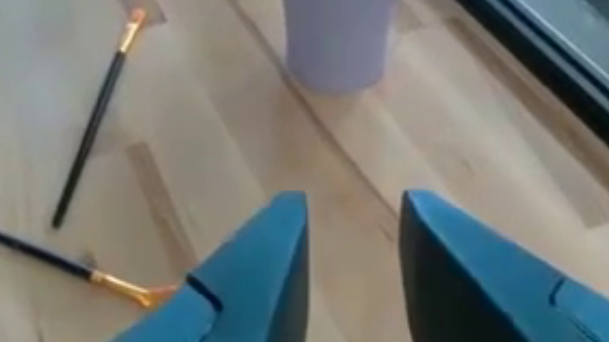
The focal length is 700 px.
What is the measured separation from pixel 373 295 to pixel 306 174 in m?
0.078

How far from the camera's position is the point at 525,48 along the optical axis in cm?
42.6

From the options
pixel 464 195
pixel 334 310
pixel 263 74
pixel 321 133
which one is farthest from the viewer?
pixel 263 74

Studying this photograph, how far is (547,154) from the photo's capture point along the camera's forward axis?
0.383 meters

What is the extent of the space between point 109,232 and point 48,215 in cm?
3.4

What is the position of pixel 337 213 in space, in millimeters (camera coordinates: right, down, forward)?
(16, 20, 357)

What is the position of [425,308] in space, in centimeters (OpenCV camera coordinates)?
(1.6, 1.7, 9.2)

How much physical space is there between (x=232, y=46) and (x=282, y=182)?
115mm

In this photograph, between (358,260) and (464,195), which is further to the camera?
(464,195)

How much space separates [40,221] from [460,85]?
246 mm

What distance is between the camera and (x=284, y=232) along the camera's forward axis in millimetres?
89

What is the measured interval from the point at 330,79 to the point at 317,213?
90 mm

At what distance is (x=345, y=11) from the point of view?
367 millimetres

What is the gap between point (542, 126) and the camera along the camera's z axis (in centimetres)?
39.6

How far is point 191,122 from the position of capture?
0.397m

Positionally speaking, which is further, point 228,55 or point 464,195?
point 228,55

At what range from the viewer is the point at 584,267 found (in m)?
0.337

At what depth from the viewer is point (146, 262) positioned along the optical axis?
0.337m

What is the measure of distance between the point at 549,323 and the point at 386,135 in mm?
328

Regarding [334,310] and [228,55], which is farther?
[228,55]

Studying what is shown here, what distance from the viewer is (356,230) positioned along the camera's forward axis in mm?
351

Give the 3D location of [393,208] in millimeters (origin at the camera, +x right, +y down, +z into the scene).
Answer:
(45, 18, 360)

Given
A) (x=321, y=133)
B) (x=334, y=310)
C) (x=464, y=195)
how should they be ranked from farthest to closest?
(x=321, y=133) → (x=464, y=195) → (x=334, y=310)
